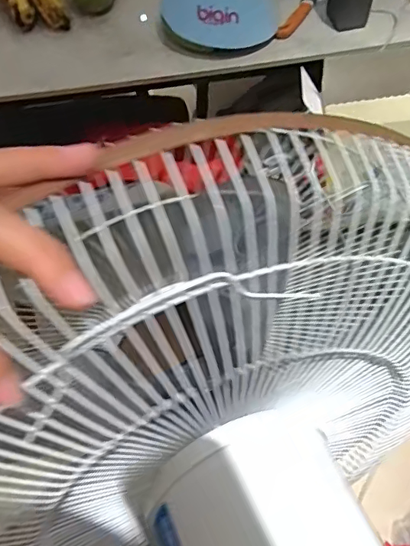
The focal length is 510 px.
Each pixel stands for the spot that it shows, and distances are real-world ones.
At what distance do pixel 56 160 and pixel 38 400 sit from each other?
92mm

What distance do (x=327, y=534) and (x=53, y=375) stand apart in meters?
0.170

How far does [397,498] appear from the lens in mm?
1171

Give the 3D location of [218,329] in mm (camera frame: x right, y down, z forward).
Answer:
(6, 24, 223)

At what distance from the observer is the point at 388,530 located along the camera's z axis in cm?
113.5

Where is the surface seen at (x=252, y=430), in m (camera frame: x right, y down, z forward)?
(0.026, 0.085, 0.283)

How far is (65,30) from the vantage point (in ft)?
2.474

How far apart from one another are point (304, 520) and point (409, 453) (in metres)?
1.085

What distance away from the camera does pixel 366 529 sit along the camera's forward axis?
27.8 cm

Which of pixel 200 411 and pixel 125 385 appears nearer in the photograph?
pixel 125 385

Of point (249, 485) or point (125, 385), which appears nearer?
point (125, 385)

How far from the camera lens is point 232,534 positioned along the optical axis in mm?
271

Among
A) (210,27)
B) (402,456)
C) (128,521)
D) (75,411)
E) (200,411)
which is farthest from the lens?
(402,456)

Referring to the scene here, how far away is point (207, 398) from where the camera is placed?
25.1 centimetres

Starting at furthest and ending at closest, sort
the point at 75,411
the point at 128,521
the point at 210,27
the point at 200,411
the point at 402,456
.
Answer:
the point at 402,456, the point at 210,27, the point at 128,521, the point at 200,411, the point at 75,411

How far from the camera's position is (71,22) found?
2.473 feet

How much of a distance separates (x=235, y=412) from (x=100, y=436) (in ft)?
0.245

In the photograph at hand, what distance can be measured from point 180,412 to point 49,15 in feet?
2.252

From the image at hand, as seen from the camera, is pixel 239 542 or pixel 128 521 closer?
pixel 239 542

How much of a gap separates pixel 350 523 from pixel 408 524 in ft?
3.268

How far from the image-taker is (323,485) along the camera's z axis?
286mm

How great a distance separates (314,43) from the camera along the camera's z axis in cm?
74.1

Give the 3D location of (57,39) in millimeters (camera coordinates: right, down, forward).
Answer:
(-224, -357, 764)
